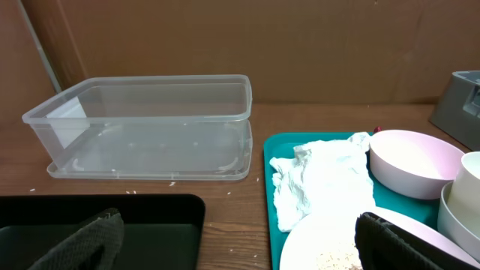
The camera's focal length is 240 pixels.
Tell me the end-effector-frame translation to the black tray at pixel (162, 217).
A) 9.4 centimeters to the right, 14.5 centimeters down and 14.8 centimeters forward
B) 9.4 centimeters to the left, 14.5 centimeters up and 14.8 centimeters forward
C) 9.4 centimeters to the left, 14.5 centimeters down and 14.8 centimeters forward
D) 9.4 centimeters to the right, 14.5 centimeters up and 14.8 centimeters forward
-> C
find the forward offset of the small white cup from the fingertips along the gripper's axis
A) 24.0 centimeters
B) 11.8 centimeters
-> B
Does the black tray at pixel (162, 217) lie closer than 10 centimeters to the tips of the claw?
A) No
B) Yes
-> A
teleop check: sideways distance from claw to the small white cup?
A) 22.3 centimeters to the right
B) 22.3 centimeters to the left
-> A
